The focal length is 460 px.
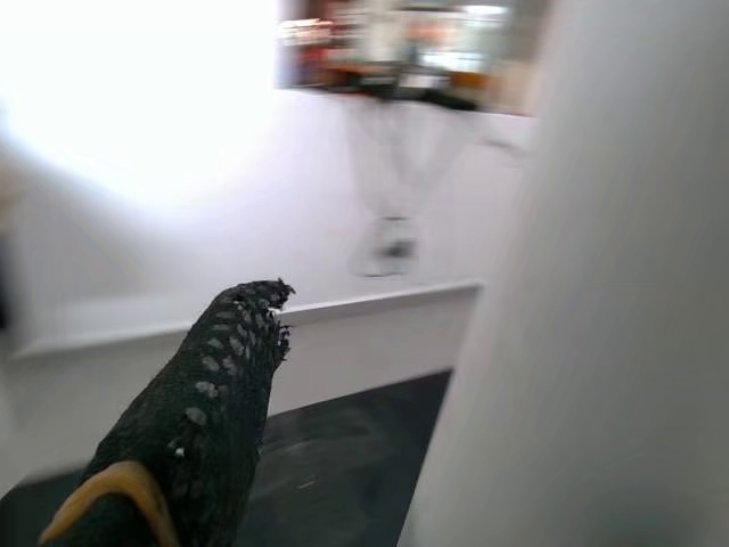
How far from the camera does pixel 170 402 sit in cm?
6.4

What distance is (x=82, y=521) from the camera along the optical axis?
56 mm

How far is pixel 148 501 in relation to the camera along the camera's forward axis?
6.0cm

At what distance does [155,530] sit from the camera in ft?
0.197

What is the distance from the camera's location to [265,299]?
0.313 ft

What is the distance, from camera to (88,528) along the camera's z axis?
56 mm

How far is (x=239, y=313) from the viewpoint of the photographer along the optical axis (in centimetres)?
8.4

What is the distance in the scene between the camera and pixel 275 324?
0.101 m

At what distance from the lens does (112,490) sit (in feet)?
0.192
